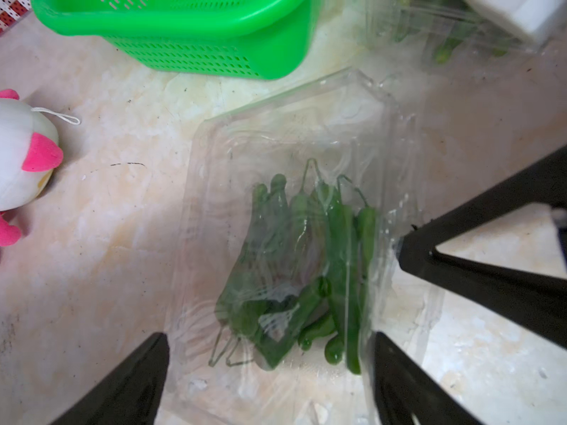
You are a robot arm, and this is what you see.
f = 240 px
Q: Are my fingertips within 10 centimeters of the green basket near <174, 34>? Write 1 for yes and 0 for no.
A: 0
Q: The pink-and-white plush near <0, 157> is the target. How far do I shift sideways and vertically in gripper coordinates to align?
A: left by 25.5 centimeters and up by 2.7 centimeters
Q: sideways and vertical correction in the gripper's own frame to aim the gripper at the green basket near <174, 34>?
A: left by 5.5 centimeters and up by 11.3 centimeters
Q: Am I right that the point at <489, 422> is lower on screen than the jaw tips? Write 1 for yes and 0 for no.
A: 1
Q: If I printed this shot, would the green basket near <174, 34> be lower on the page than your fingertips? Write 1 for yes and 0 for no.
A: 0
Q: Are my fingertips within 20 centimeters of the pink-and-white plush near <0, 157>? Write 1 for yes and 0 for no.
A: 0
